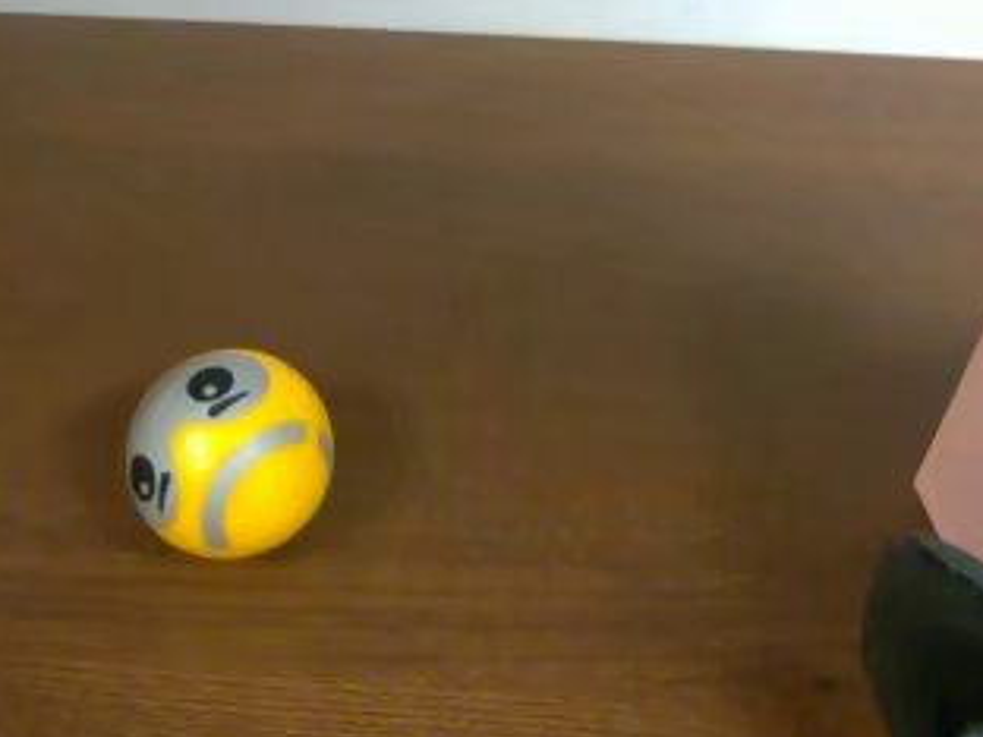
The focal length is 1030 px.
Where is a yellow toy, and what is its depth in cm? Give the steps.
Location: (231, 433)
Edge pixels: (127, 453), (332, 453)
Apparent size = 332 - 127 = 205 px
Real size: about 5.7 cm
Distance from the camera = focal length * real size / apparent size = 1030 * 5.7 / 205 = 28.6 cm
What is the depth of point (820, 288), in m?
0.41
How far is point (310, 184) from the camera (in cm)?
47.2
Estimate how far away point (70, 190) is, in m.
0.46
